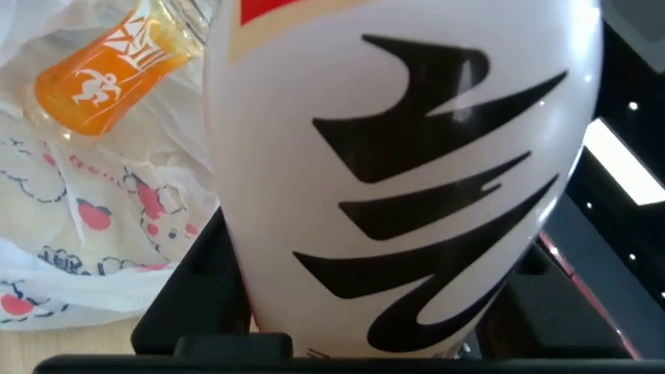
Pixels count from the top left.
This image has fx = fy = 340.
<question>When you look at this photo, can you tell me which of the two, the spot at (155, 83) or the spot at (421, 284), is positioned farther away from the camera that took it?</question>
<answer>the spot at (155, 83)</answer>
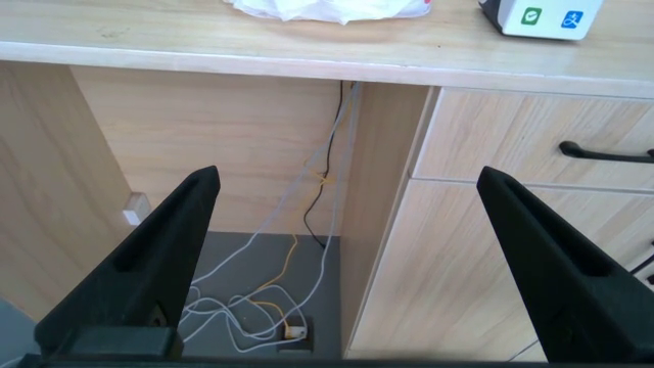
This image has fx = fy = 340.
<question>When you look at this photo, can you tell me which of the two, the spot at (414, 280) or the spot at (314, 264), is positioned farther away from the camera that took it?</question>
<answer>the spot at (314, 264)</answer>
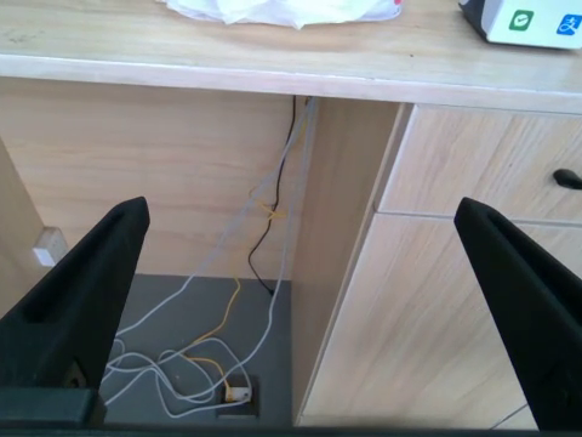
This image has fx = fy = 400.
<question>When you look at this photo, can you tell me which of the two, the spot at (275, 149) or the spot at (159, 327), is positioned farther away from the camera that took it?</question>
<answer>the spot at (159, 327)</answer>
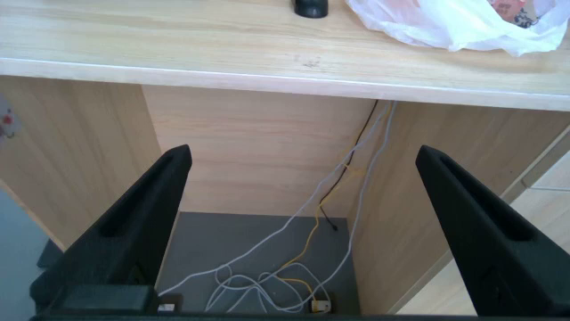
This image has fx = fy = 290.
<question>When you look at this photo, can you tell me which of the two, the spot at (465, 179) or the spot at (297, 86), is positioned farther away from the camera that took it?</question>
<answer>the spot at (297, 86)</answer>
